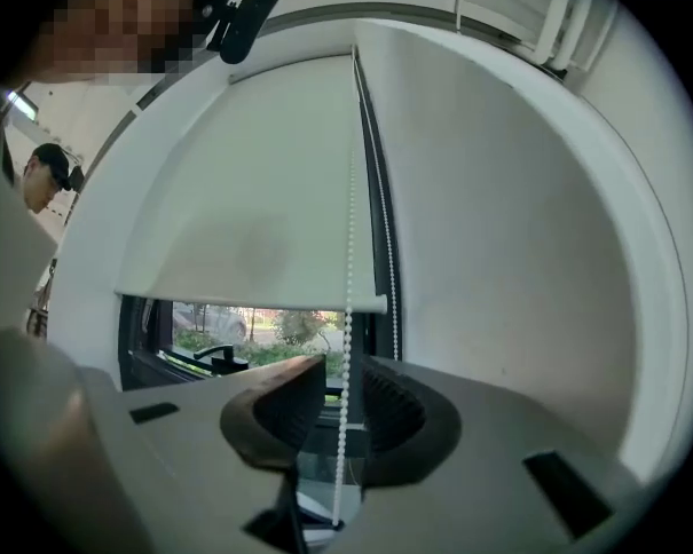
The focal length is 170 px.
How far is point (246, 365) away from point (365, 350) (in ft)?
1.065

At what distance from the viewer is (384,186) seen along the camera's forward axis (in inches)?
10.96

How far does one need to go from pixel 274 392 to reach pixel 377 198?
0.941 feet

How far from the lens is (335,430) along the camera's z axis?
0.236 metres

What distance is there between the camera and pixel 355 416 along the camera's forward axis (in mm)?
228

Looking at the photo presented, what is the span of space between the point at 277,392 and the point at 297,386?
1.7 centimetres

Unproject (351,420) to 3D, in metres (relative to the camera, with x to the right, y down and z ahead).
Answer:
(0.008, 0.227, 0.228)

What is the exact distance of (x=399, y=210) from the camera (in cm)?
24.7

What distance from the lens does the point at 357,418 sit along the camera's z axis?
0.744ft

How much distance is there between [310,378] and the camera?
90 millimetres

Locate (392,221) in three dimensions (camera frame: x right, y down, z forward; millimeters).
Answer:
(73, -88, 261)

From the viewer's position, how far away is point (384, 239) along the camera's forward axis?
0.255 m

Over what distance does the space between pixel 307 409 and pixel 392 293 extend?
0.598ft

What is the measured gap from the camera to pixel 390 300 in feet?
0.769
